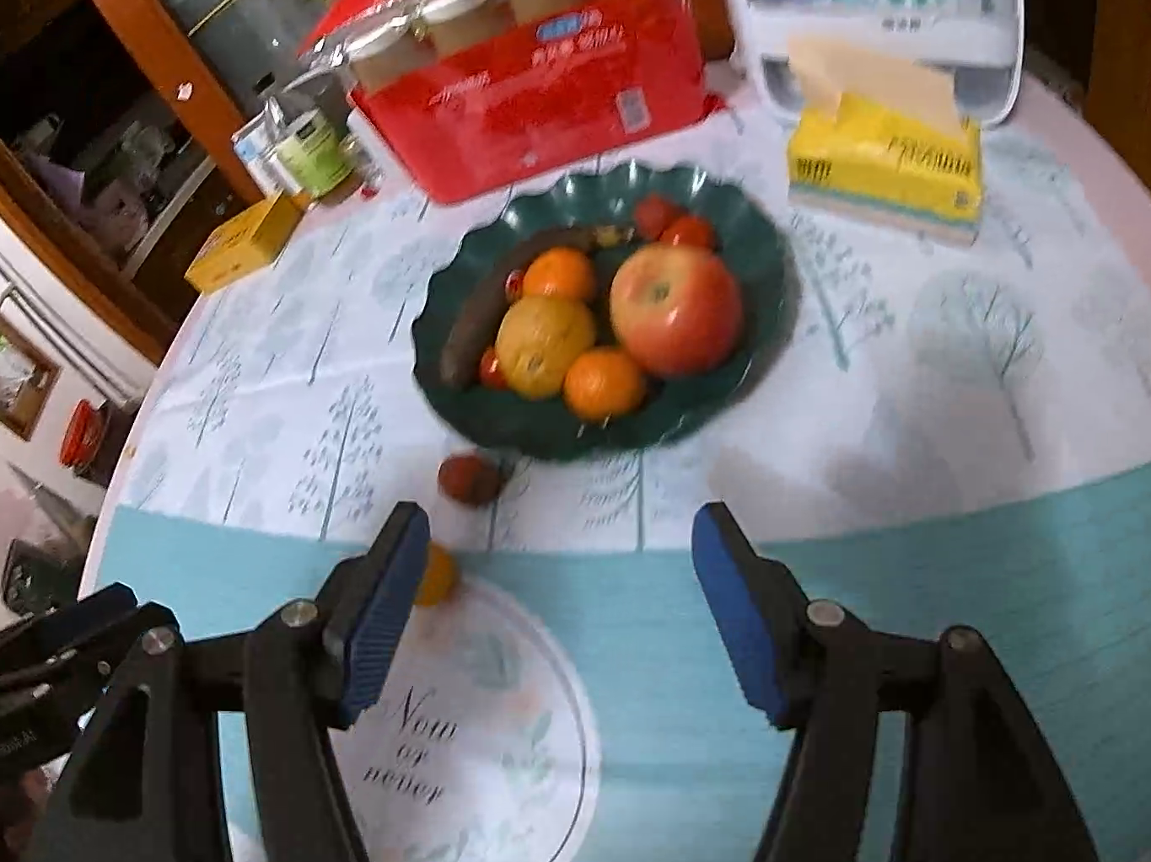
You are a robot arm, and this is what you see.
1. If you measured straight from the apple at (673,296) to the dark green plate at (490,418) with a ruler, what would you get? (Unit: mm) Just the number.
126
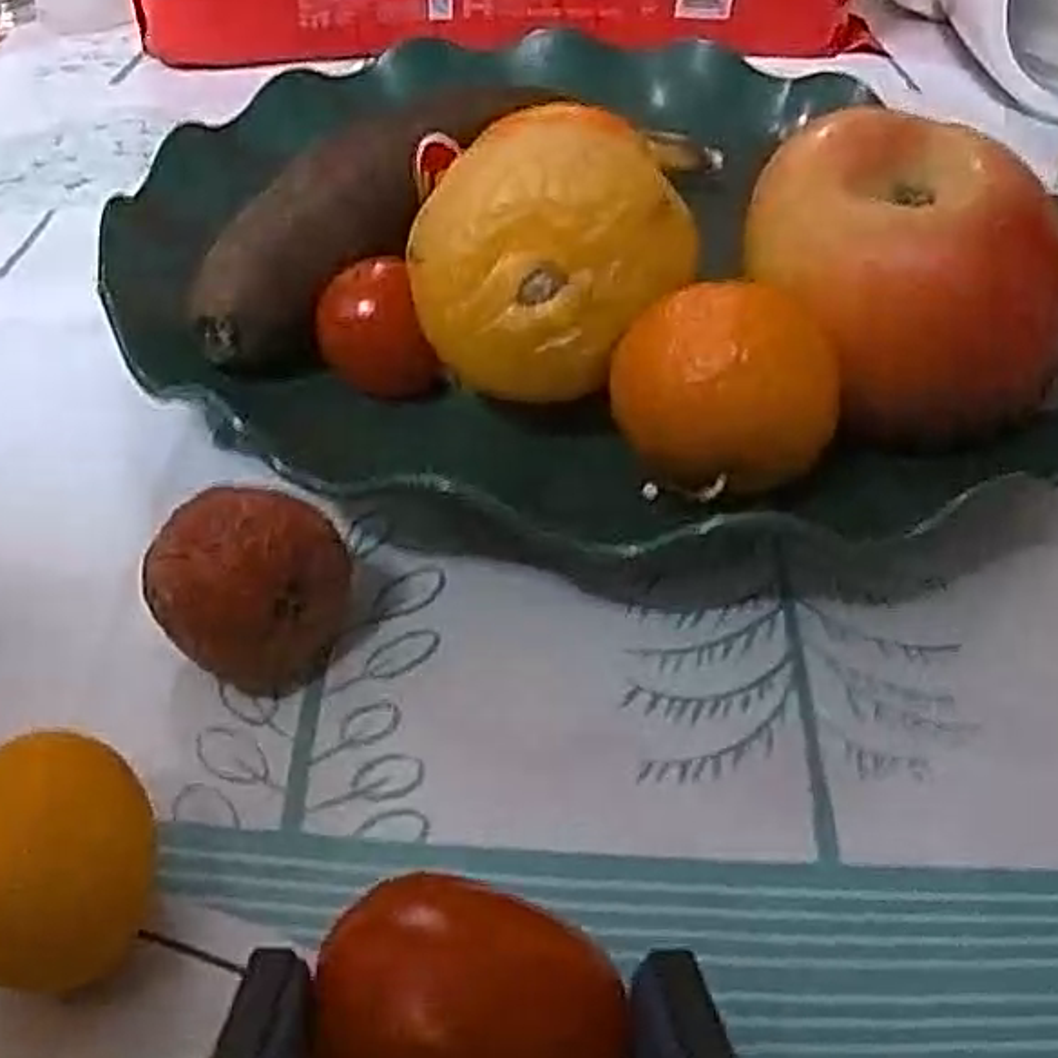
2. If you measured straight from the brownish-red round fruit at (249,577) to the apple at (913,232) with a ruler, what would you get? (Unit: mm) Just the number.
131
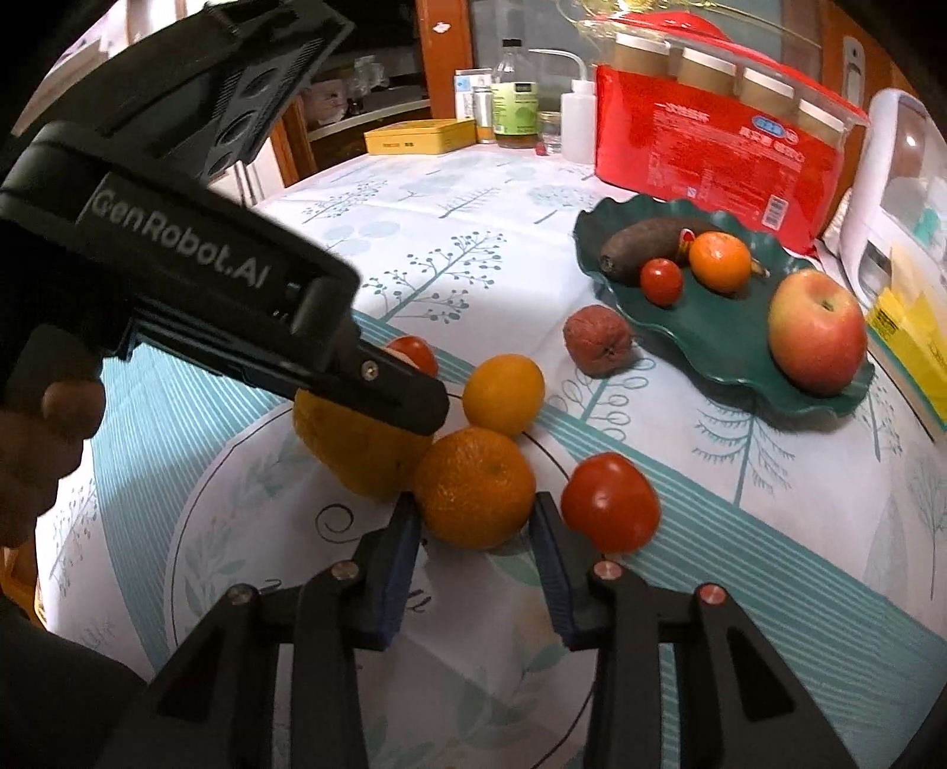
3. If you measured straight from the tomato at (609,503) to the yellow tissue box at (412,137) with a ruler, what would you get? (Unit: mm) Just the number.
610
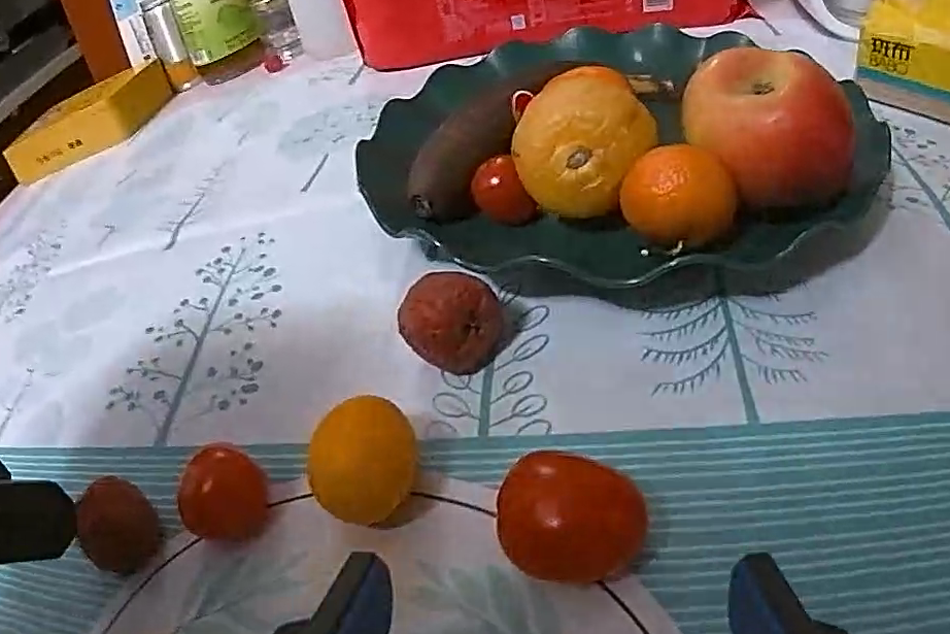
4. If you measured straight from the dark green plate at (600,253) to the fruit at (571,518) with a ruler, what would you get? (Unit: mm) Just the number.
112
